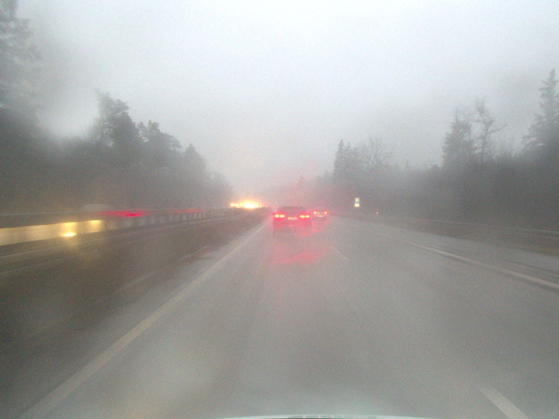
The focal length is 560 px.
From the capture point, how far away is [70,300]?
7799mm

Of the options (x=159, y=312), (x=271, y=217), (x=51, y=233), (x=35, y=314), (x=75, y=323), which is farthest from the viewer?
(x=271, y=217)

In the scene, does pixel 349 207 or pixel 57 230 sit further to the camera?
pixel 349 207

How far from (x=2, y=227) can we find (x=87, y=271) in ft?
7.80

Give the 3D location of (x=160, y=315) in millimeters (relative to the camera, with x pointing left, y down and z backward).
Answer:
(1686, 1427, -8087)

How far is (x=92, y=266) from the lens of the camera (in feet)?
32.7

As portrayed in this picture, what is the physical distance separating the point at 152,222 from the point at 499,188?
25.6 m

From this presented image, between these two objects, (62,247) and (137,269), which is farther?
(137,269)

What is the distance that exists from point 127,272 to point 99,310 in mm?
2876

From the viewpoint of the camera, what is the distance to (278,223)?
2566 centimetres

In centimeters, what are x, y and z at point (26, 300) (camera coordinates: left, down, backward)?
(296, 102, -675)

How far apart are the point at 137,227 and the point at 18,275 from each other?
713cm

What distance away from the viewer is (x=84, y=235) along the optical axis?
36.9 ft

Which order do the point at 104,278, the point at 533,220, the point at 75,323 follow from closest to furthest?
the point at 75,323
the point at 104,278
the point at 533,220

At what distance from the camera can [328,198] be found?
262ft

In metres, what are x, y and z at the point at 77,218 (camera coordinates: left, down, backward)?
(3.62, 0.15, -10.30)

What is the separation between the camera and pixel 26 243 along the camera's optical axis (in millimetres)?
8806

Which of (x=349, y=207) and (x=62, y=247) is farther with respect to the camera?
(x=349, y=207)

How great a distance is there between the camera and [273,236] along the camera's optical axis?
2557cm

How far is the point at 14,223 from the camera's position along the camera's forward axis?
808 centimetres

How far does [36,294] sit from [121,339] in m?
1.38

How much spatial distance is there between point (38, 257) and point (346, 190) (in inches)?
2849

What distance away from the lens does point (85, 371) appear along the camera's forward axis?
17.8ft
